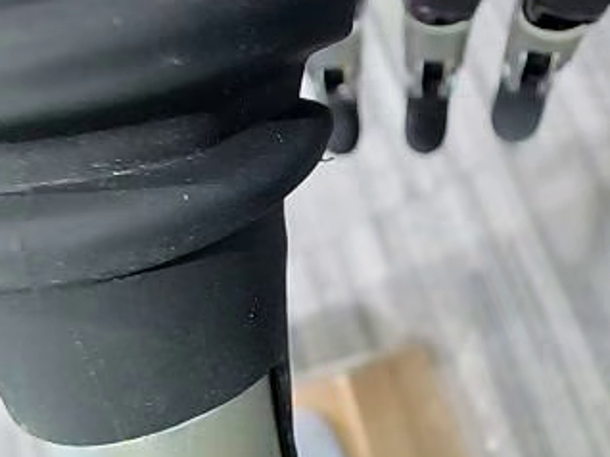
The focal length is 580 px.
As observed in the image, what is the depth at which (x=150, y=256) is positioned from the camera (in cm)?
6.5

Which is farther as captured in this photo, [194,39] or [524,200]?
[524,200]

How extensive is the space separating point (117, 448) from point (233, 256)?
3.0 cm

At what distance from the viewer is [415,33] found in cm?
15.6

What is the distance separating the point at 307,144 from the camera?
7.2 centimetres

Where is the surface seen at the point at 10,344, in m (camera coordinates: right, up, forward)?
(-0.035, -0.014, 0.072)

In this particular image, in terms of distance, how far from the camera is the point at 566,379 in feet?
1.928

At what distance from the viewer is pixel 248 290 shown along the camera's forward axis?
0.075m

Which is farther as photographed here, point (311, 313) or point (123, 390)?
point (311, 313)

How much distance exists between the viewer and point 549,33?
0.453 feet

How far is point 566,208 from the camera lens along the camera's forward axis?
1.909 ft

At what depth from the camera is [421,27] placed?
0.495 feet

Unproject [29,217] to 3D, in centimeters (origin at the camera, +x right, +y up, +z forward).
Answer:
(-2.8, 0.1, 6.2)

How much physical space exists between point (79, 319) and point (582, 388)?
2.024 feet

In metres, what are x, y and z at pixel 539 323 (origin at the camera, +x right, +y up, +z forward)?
(0.248, -0.100, 0.599)

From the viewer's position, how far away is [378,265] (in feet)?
2.273

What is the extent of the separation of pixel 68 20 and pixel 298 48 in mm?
24

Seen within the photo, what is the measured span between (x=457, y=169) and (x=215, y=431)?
59.4cm

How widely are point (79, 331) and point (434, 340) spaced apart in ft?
2.049

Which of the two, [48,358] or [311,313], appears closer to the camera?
[48,358]
